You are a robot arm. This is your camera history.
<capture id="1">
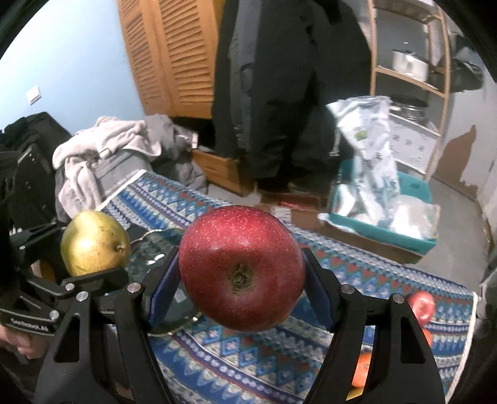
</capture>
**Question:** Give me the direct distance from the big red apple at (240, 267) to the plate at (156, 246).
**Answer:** 427 millimetres

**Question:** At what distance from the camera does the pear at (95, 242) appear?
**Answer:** 110 millimetres

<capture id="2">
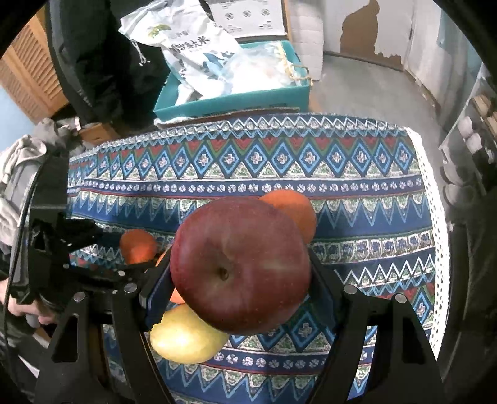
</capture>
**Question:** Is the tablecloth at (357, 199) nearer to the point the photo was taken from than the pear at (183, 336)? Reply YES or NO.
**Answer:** NO

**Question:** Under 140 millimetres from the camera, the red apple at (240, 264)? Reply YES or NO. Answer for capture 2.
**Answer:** YES

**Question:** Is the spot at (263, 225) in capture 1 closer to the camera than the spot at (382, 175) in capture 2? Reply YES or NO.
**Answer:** YES

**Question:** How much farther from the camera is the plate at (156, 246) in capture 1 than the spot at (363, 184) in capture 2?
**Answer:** 233 millimetres

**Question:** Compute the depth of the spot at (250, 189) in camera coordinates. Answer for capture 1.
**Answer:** 1031 millimetres

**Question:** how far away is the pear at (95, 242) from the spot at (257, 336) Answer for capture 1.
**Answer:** 276 millimetres

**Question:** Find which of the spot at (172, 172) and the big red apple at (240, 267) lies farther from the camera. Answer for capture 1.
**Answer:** the spot at (172, 172)

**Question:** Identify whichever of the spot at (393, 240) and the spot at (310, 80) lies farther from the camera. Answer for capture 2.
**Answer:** the spot at (310, 80)

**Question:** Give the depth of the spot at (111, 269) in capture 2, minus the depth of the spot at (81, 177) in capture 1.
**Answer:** -249 millimetres

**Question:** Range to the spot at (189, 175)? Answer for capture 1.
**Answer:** 1016 millimetres

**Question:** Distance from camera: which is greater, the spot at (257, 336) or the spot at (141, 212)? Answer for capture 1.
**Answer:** the spot at (141, 212)

